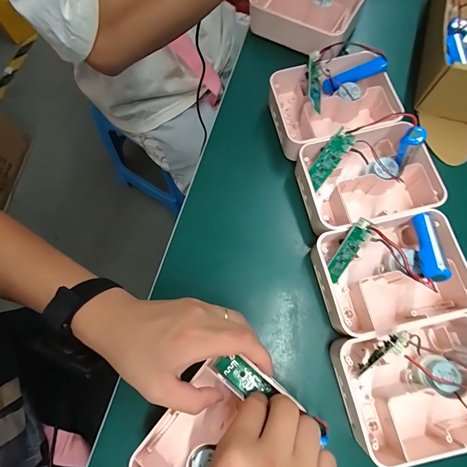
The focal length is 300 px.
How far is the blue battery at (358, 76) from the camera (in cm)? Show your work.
Endpoints: (322, 89), (386, 61)
True size ≈ 8.0 cm
Size in pixels = √((386 − 322)² + (89 − 61)²) = 70 px
Distance from the camera = focal length × true size / size in pixels = 300 × 8.0 / 70 = 34.3 cm
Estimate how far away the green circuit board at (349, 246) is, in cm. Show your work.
Endpoints: (369, 221), (329, 274)
True size ≈ 6.4 cm
Size in pixels = √((369 − 329)² + (274 − 221)²) = 66 px
Distance from the camera = focal length × true size / size in pixels = 300 × 6.4 / 66 = 29.1 cm
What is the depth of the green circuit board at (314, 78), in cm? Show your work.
Endpoints: (316, 50), (317, 113)
True size ≈ 6.7 cm
Size in pixels = √((317 − 316)² + (113 − 50)²) = 63 px
Distance from the camera = focal length × true size / size in pixels = 300 × 6.7 / 63 = 31.9 cm
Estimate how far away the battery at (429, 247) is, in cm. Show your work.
Endpoints: (416, 214), (439, 282)
True size ≈ 6.5 cm
Size in pixels = √((439 − 416)² + (282 − 214)²) = 72 px
Distance from the camera = focal length × true size / size in pixels = 300 × 6.5 / 72 = 27.1 cm
